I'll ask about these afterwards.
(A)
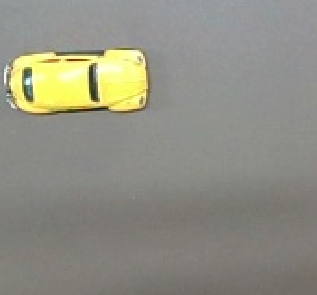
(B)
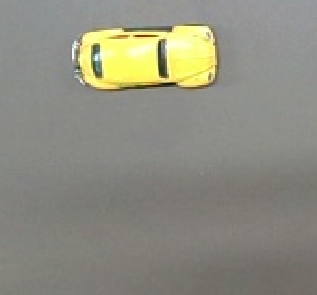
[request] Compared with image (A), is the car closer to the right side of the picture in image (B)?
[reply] Yes.
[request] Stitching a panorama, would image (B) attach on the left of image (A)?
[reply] Yes.
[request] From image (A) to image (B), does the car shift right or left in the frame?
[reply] Right.
